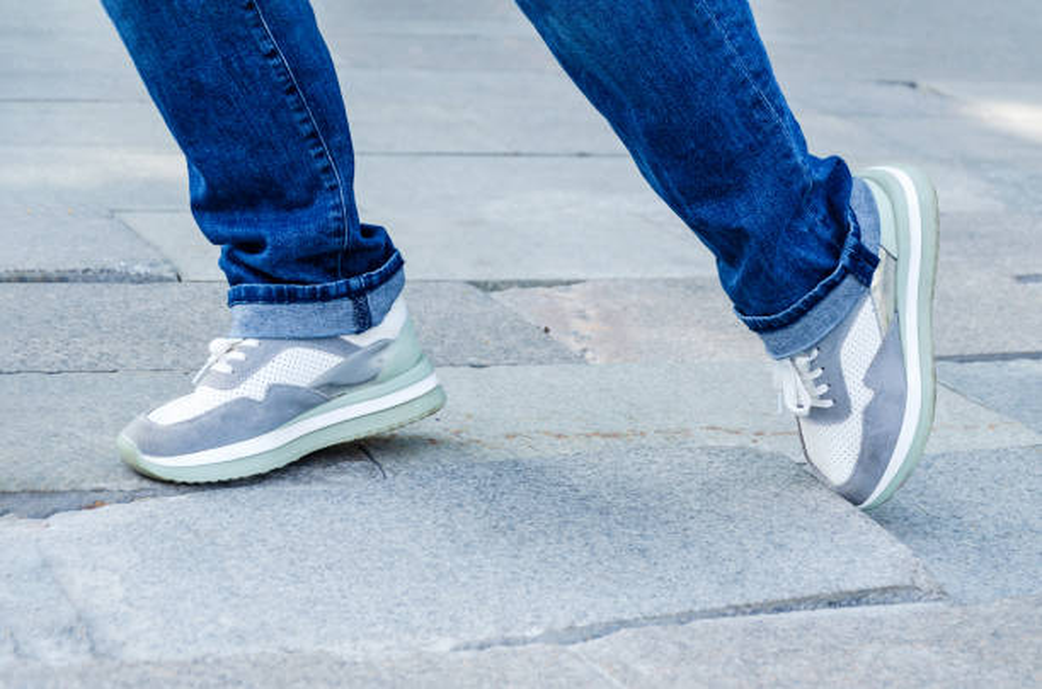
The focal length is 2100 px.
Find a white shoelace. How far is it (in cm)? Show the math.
Pixel: (801, 385)
Endpoints: (792, 358), (809, 412)
Size in pixels = sqrt((809 - 792)^2 + (412 - 358)^2) = 57 px
Actual size: about 4.6 cm
Distance from the camera = focal length * actual size / size in pixels = 2100 * 4.6 / 57 = 169.5 cm
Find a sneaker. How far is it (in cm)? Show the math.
Pixel: (875, 358)
Endpoints: (845, 497), (913, 170)
Size in pixels = sqrt((913 - 845)^2 + (497 - 170)^2) = 334 px
Actual size: about 26.8 cm
Distance from the camera = focal length * actual size / size in pixels = 2100 * 26.8 / 334 = 168.5 cm
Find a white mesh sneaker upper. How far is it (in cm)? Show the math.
Pixel: (271, 371)
Endpoints: (148, 415), (407, 317)
Size in pixels = sqrt((407 - 148)^2 + (415 - 317)^2) = 277 px
Actual size: about 23.1 cm
Distance from the camera = focal length * actual size / size in pixels = 2100 * 23.1 / 277 = 175.1 cm
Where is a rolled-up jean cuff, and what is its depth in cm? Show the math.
Pixel: (830, 288)
Endpoints: (775, 358), (877, 210)
Size in pixels = sqrt((877 - 775)^2 + (358 - 210)^2) = 180 px
Actual size: about 14.2 cm
Distance from the camera = focal length * actual size / size in pixels = 2100 * 14.2 / 180 = 165.7 cm
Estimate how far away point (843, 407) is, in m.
1.690
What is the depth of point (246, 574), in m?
1.558
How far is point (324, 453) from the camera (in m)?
1.813
